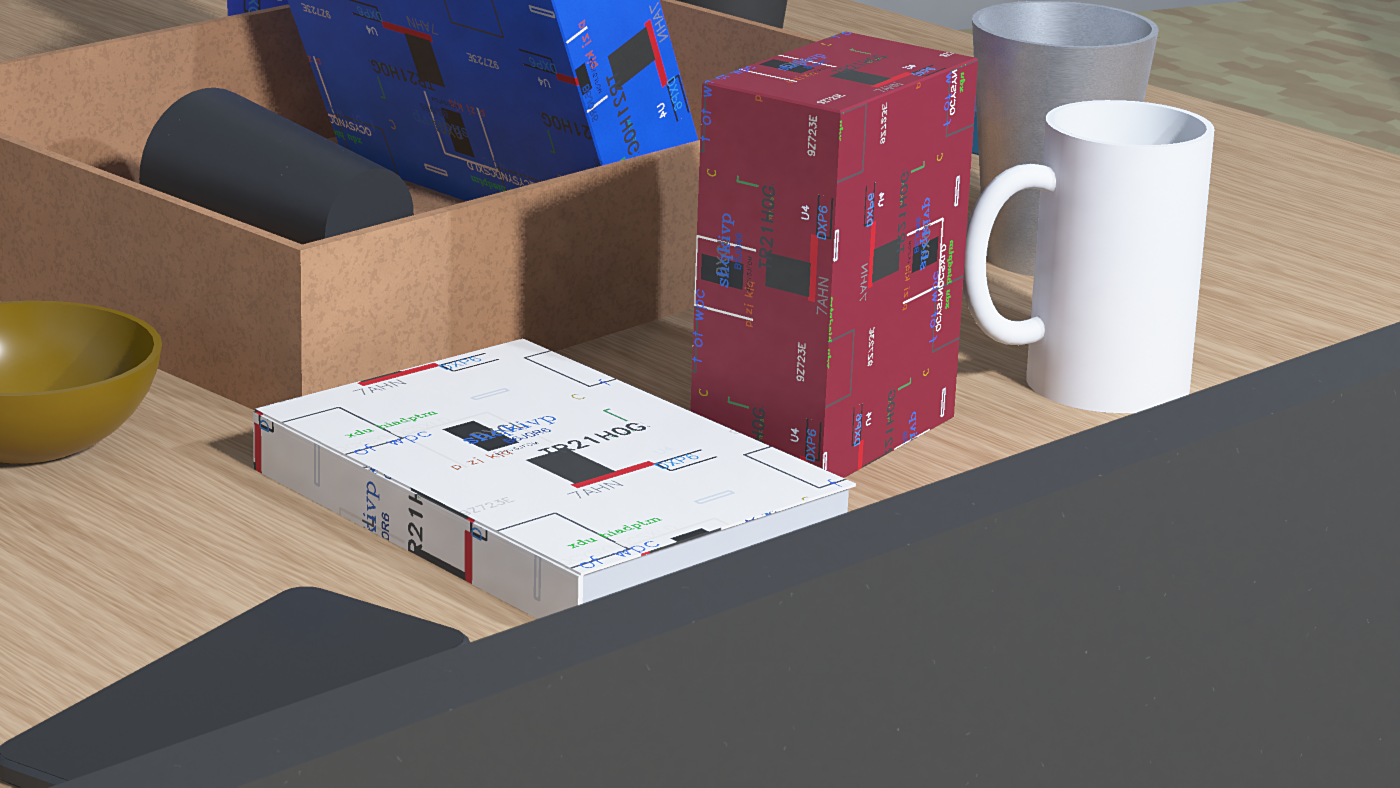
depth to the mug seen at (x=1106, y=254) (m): 1.3
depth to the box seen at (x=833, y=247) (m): 1.2
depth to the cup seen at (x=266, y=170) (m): 1.4
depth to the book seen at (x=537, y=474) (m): 1.2
